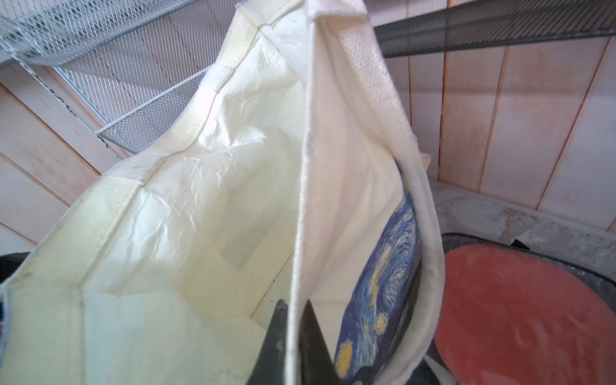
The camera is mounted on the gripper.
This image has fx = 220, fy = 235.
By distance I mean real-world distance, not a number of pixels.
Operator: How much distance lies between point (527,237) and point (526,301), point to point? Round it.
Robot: around 8 cm
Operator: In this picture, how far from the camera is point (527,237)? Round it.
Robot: around 28 cm
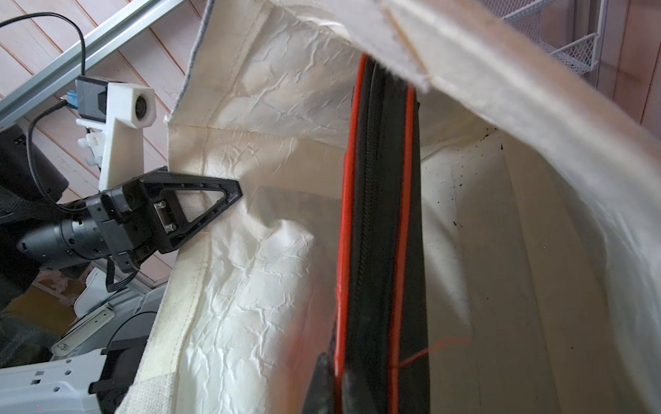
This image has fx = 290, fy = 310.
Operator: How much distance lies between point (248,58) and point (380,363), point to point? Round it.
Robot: around 16 cm
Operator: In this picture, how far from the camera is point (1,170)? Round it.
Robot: around 22 cm
